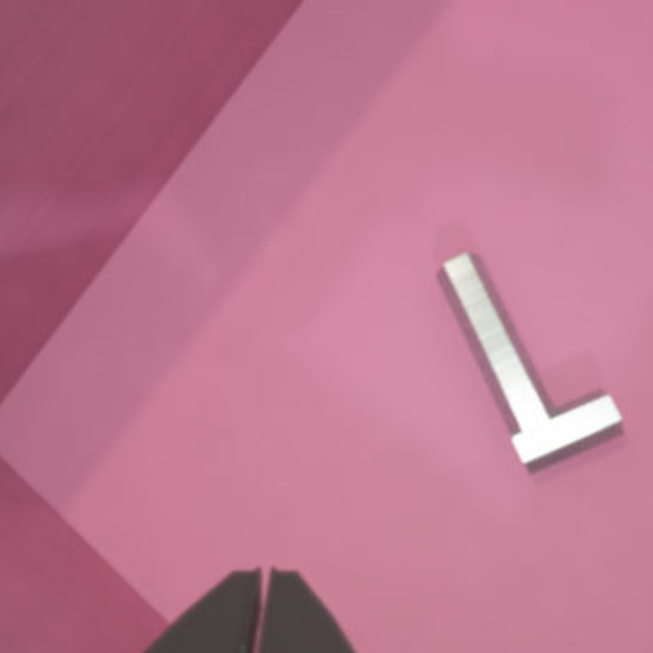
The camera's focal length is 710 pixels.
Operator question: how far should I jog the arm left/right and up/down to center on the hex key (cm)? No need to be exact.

right by 5 and up by 2

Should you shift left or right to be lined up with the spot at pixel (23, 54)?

left

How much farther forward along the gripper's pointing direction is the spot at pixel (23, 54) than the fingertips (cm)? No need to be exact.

5

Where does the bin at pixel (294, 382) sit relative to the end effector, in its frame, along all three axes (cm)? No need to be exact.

right by 0, up by 1 and forward by 6

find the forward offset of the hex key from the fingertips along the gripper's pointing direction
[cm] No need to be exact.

4

